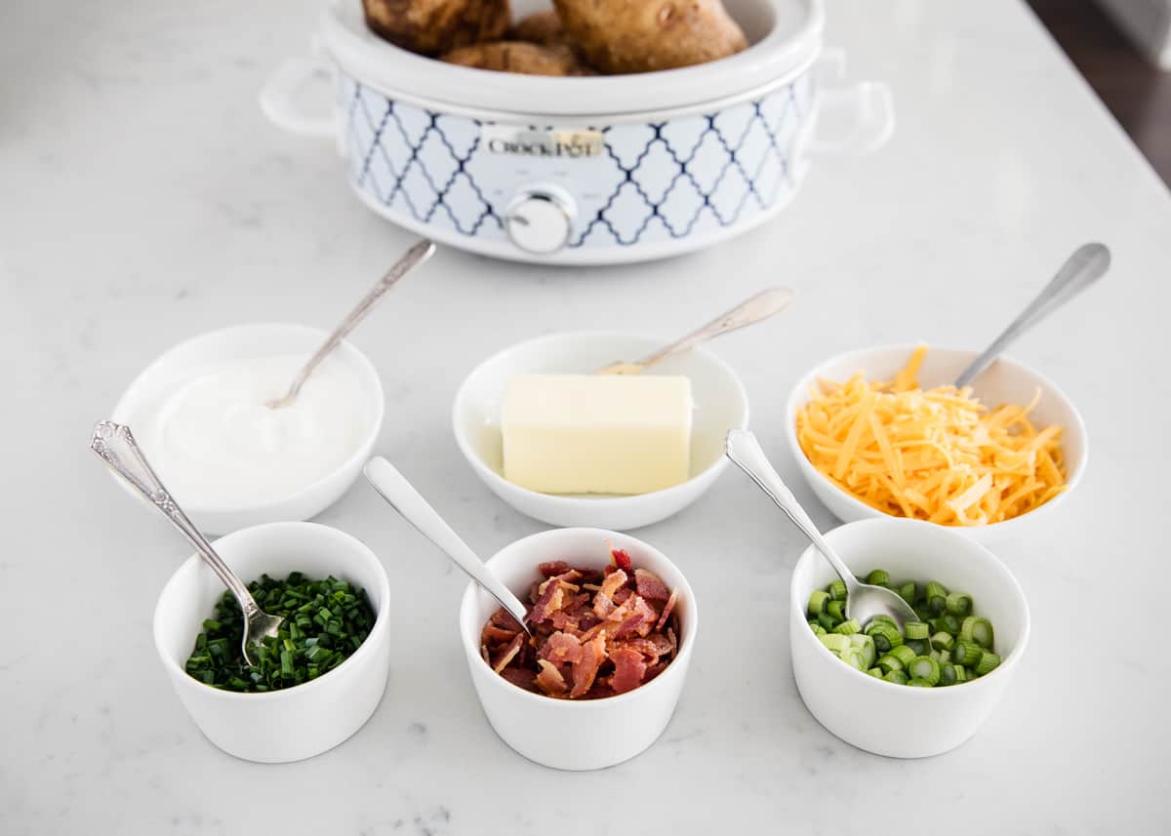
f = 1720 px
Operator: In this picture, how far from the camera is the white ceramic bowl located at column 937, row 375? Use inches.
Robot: Around 30.0 inches.
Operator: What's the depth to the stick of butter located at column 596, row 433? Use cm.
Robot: Around 70.0 centimetres.
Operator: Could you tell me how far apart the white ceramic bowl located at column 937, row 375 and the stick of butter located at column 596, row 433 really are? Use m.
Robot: Around 0.165 metres.
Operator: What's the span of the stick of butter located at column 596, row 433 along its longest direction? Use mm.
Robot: Around 77 millimetres.
